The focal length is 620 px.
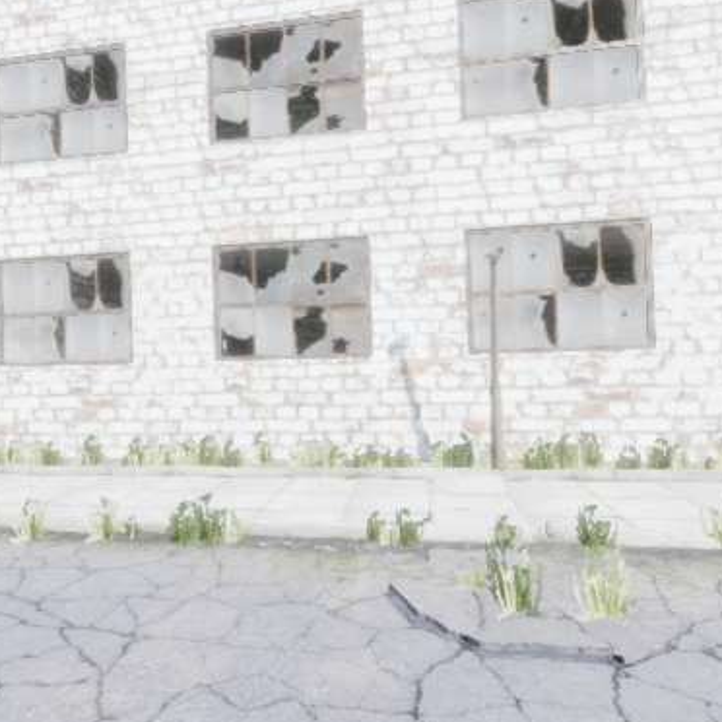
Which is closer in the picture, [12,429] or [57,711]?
[57,711]

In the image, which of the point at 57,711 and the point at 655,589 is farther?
the point at 655,589

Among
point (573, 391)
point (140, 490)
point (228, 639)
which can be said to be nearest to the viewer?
point (228, 639)

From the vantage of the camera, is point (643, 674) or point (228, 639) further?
point (228, 639)

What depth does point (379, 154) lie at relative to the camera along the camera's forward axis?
427 inches

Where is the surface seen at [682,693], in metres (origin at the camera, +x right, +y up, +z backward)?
(1.66, -1.74, -3.49)

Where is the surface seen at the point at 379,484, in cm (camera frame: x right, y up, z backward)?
(22, -173, -888)

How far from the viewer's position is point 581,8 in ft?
56.3

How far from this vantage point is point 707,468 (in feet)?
31.7

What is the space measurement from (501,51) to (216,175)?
41.1 feet

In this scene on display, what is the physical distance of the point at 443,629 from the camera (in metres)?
4.11

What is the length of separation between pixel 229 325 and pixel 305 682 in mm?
17901

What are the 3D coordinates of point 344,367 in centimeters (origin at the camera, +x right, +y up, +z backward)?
(-34, -11, -1094)

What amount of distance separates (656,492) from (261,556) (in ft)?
17.4

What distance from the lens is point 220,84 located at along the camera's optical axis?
1979cm

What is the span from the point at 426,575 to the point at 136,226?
29.0 feet

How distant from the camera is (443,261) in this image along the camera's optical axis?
10.8 m

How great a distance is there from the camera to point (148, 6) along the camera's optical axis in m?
11.2

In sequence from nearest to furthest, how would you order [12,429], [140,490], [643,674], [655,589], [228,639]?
[643,674] < [228,639] < [655,589] < [140,490] < [12,429]

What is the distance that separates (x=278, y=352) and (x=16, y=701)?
57.2ft

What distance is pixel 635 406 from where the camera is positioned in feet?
34.5

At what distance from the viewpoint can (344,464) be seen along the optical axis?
974 cm

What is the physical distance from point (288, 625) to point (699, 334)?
875cm
